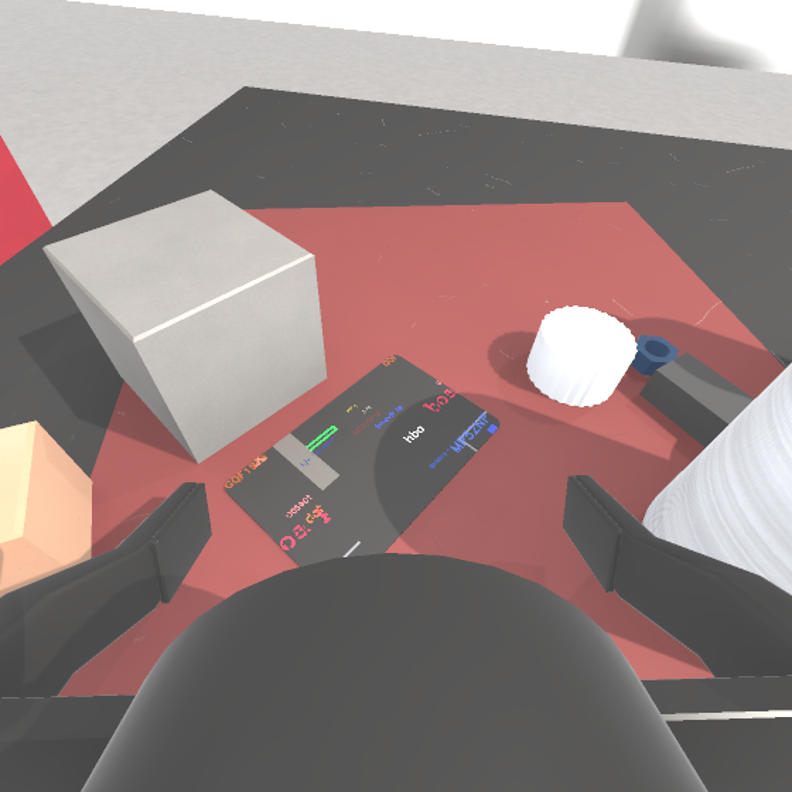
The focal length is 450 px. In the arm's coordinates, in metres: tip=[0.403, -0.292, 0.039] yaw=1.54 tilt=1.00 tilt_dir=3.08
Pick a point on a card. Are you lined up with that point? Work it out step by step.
Card: at (362, 464)
Spot straight below the gripper: (386, 530)
Offset right in the picture ≈ -0.008 m
Offset up in the picture ≈ 0.024 m
Picture right, in the arm's axes = (cos(yaw), sin(yaw)) = (cos(1.54), sin(1.54)) = (0.031, 1.000)
Picture up, in the arm's axes = (-sin(yaw), cos(yaw)) = (-1.000, 0.031)
Move = offset right × picture right + offset up × picture up = -0.008 × (0.031, 1.000) + 0.024 × (-1.000, 0.031) = (-0.024, -0.007) m
Target = tip + move = (0.403, -0.292) + (-0.024, -0.007) = (0.379, -0.299) m
Distance to move = √((-0.024)² + (-0.007)²) = 0.025 m
Lined up (within 0.02 m)? 0.025 ≥ 0.02, so no
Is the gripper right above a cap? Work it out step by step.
Cap: at (580, 355)
Spot straight below the gripper: (386, 530)
Offset right in the picture ≈ 0.071 m
Offset up in the picture ≈ 0.057 m
Picture right, in the arm's axes = (cos(yaw), sin(yaw)) = (cos(1.54), sin(1.54)) = (0.031, 1.000)
Picture up, in the arm's axes = (-sin(yaw), cos(yaw)) = (-1.000, 0.031)
Move = offset right × picture right + offset up × picture up = 0.071 × (0.031, 1.000) + 0.057 × (-1.000, 0.031) = (-0.055, 0.073) m
Target = tip + move = (0.403, -0.292) + (-0.055, 0.073) = (0.348, -0.219) m
Distance to move = √((-0.055)² + 0.073²) = 0.091 m
Lined up (within 0.02 m)? 0.091 ≥ 0.02, so no
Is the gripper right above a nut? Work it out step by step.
Nut: at (655, 347)
Spot straight below the gripper: (386, 530)
Offset right in the picture ≈ 0.117 m
Offset up in the picture ≈ 0.079 m
Picture right, in the arm's axes = (cos(yaw), sin(yaw)) = (cos(1.54), sin(1.54)) = (0.031, 1.000)
Picture up, in the arm's axes = (-sin(yaw), cos(yaw)) = (-1.000, 0.031)
Move = offset right × picture right + offset up × picture up = 0.117 × (0.031, 1.000) + 0.079 × (-1.000, 0.031) = (-0.075, 0.119) m
Target = tip + move = (0.403, -0.292) + (-0.075, 0.119) = (0.328, -0.173) m
Distance to move = √((-0.075)² + 0.119²) = 0.141 m
Lined up (within 0.02 m)? 0.141 ≥ 0.02, so no
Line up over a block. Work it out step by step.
Block: at (695, 398)
Spot straight below the gripper: (386, 530)
Offset right in the picture ≈ 0.112 m
Offset up in the picture ≈ 0.042 m
Picture right, in the arm's axes = (cos(yaw), sin(yaw)) = (cos(1.54), sin(1.54)) = (0.031, 1.000)
Picture up, in the arm's axes = (-sin(yaw), cos(yaw)) = (-1.000, 0.031)
Move = offset right × picture right + offset up × picture up = 0.112 × (0.031, 1.000) + 0.042 × (-1.000, 0.031) = (-0.039, 0.113) m
Target = tip + move = (0.403, -0.292) + (-0.039, 0.113) = (0.364, -0.179) m
Distance to move = √((-0.039)² + 0.113²) = 0.120 m
Lined up to begin with (within 0.02 m)? 0.120 ≥ 0.02, so no
